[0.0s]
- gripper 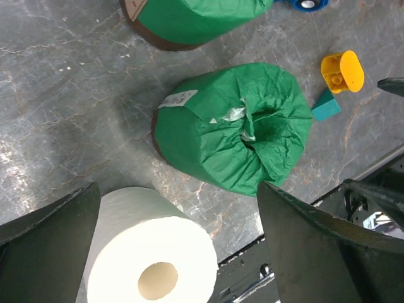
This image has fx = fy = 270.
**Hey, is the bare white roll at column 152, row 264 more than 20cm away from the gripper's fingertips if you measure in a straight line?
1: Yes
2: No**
2

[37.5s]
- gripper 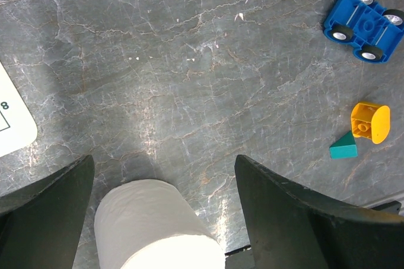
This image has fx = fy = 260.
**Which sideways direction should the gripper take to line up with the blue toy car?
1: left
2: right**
2

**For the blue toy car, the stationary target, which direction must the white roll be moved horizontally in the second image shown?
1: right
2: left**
1

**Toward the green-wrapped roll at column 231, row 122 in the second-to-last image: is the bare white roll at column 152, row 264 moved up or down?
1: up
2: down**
1

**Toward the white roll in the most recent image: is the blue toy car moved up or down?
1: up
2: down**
2

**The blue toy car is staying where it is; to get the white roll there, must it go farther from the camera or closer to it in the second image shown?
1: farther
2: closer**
1

